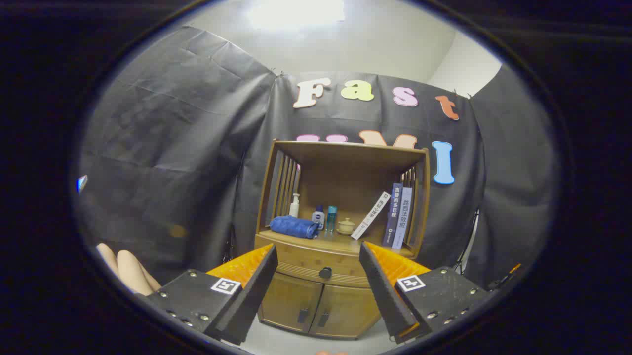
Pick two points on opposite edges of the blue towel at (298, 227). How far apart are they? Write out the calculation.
Physical span ≈ 17.7 cm
Edges: (271, 221), (317, 231)
Span in the image = √((317 − 271)² + (231 − 221)²) = 47 px
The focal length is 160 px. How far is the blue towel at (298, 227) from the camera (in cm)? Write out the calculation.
Depth = focal length × physical span / span in the image = 160 × 17.7 / 47 = 60.3 cm
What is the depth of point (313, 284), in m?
0.436
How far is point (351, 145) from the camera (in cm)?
52.4
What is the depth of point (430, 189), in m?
0.791
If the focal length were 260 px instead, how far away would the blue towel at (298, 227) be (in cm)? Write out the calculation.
Depth = focal length × physical span / span in the image = 260 × 17.7 / 47 = 97.9 cm
